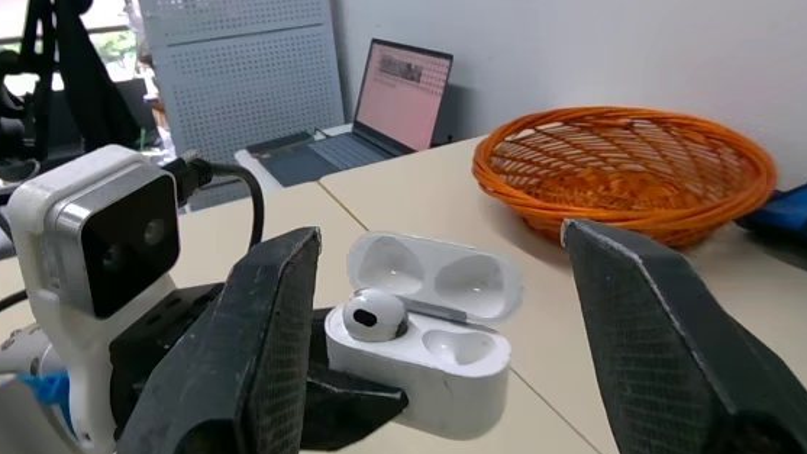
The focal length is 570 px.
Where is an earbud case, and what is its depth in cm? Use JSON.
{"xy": [458, 289], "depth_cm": 18.2}
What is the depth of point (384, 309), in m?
0.173
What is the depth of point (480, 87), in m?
1.011
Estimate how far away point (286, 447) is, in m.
0.074
